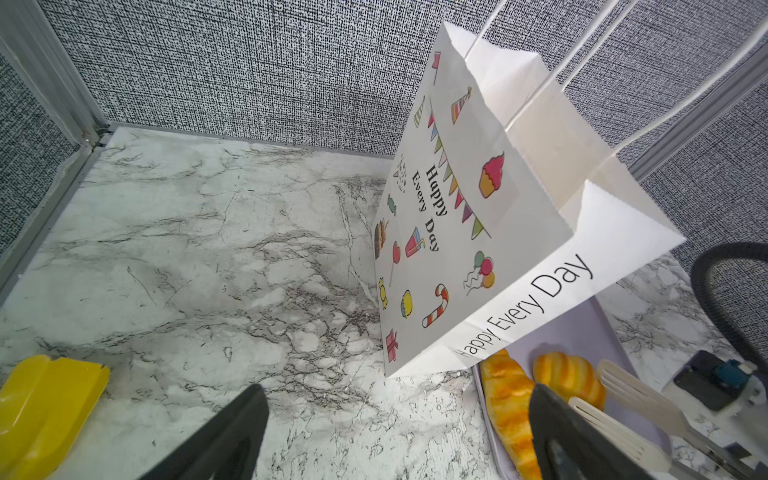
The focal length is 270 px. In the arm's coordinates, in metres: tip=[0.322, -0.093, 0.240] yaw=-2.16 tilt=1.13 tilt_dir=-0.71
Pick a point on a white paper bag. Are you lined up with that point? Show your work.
White paper bag: at (478, 232)
Spot straight below the gripper: (334, 443)
Gap right in the picture ≈ 0.056 m
Gap up in the picture ≈ 0.090 m
Picture right, in the arm's axes = (cos(yaw), sin(yaw)) = (cos(-2.16), sin(-2.16)) = (-0.556, -0.831)
Picture up, in the arm's axes = (-sin(yaw), cos(yaw)) = (0.831, -0.556)
Move = gap right × picture right + gap up × picture up = 0.056 × (-0.556, -0.831) + 0.090 × (0.831, -0.556) = (0.044, -0.097) m
New position = tip + move = (0.322, -0.093) + (0.044, -0.097) = (0.366, -0.190) m
Length of the move = √(0.044² + (-0.097)²) = 0.107 m
Lined up (within 0.02 m)? 0.107 ≥ 0.02, so no
